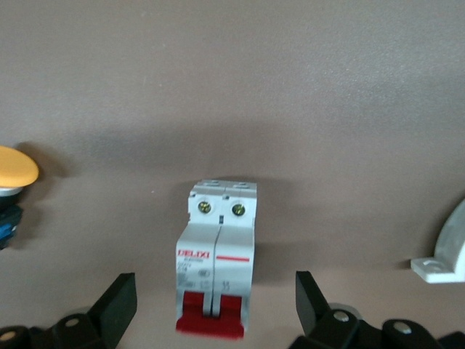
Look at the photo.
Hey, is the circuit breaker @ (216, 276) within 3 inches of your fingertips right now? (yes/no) Yes
